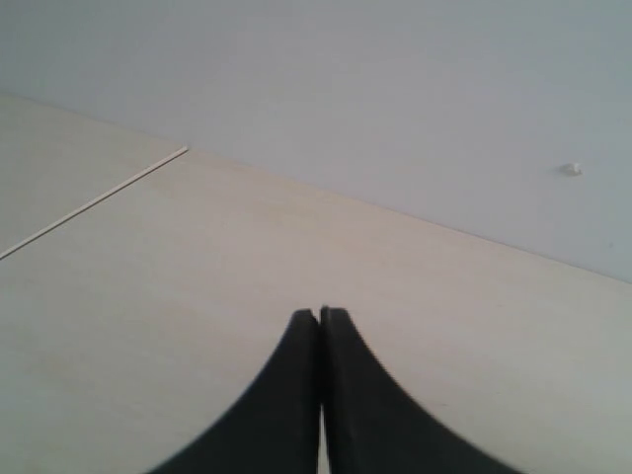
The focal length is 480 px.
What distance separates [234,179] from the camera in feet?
2.221

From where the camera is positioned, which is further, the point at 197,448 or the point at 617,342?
the point at 617,342

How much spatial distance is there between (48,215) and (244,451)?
1.709ft

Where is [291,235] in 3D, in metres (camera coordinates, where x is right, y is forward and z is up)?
(-0.026, 0.574, -0.024)

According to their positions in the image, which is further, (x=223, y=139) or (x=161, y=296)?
(x=223, y=139)

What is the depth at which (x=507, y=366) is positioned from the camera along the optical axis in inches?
17.57

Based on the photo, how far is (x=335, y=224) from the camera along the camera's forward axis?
0.621 meters

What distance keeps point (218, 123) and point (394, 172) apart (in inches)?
10.10

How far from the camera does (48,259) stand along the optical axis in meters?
0.449

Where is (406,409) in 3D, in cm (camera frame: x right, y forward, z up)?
(1.4, 7.4, -2.9)

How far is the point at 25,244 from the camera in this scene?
46.3 cm

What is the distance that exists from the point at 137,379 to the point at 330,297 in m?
0.197

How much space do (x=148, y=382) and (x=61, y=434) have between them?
6.2 centimetres

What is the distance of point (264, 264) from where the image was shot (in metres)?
0.512

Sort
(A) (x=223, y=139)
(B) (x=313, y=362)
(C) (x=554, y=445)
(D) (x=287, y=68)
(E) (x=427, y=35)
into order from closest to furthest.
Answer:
(B) (x=313, y=362) → (C) (x=554, y=445) → (E) (x=427, y=35) → (D) (x=287, y=68) → (A) (x=223, y=139)

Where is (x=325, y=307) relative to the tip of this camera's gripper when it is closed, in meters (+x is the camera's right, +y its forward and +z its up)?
(0.009, 0.334, -0.055)

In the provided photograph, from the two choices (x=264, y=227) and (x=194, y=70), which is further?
(x=194, y=70)

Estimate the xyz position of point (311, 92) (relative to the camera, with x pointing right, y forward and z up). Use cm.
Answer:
(-0.3, 62.7, 15.8)

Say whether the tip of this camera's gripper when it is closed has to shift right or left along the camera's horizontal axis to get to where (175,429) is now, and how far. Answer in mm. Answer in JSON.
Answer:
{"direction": "left", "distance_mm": 94}

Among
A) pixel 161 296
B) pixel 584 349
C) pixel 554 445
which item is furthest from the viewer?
pixel 584 349

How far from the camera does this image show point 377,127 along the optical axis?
627 mm

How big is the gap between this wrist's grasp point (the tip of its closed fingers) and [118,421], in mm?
261

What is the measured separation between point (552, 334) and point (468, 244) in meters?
0.169

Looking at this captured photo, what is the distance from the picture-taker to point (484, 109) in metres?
0.582

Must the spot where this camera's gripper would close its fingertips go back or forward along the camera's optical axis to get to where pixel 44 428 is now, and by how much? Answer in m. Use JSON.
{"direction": "forward", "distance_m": 0.188}

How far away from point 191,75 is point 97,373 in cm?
43.7

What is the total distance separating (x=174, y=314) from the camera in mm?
419
